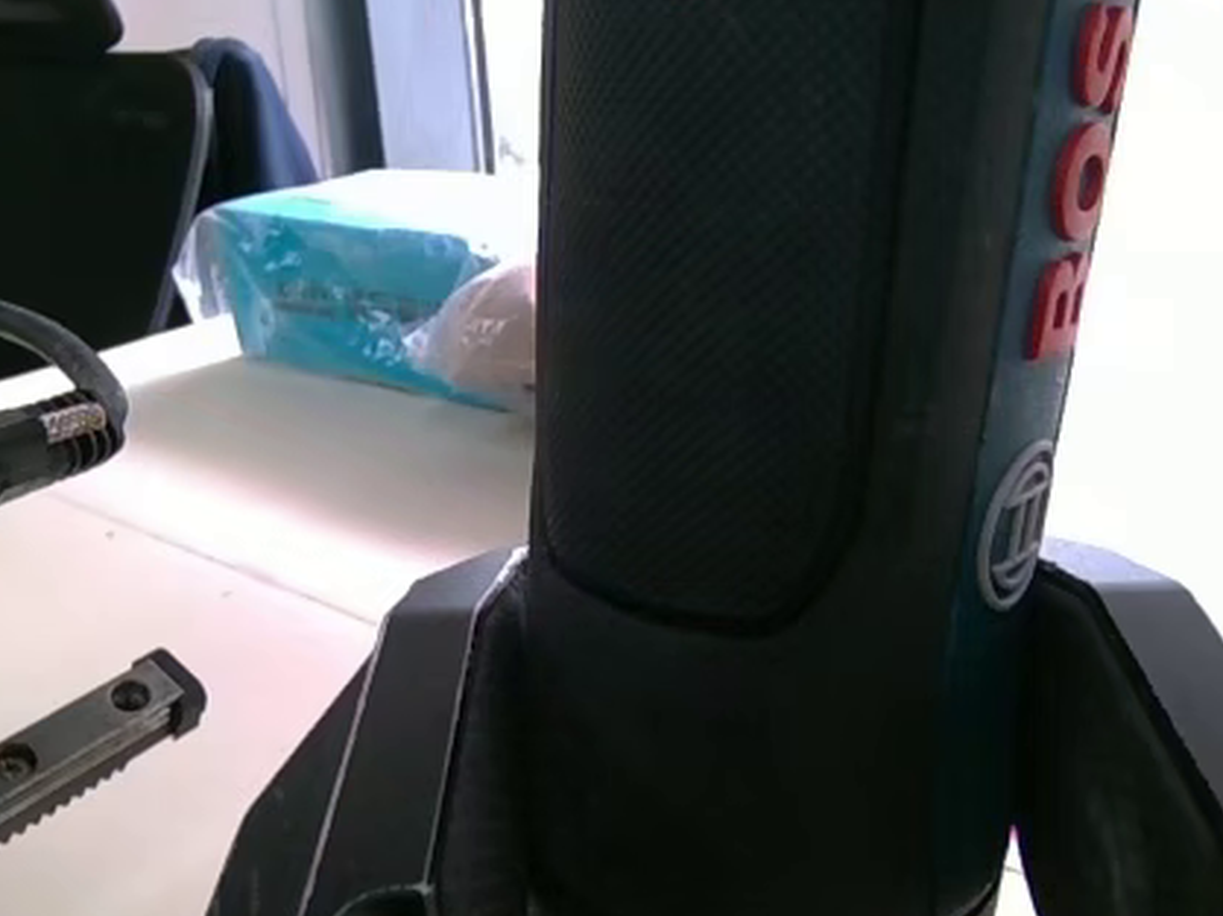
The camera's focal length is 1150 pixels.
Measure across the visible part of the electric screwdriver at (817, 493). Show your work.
Physical size: about 3.3 cm
Edges: (536, 485), (1044, 500)
Apparent size = sqrt((1044 - 536)^2 + (500 - 485)^2) = 508 px
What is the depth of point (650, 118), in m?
0.064
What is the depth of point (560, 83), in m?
0.068
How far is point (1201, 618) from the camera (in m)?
0.073
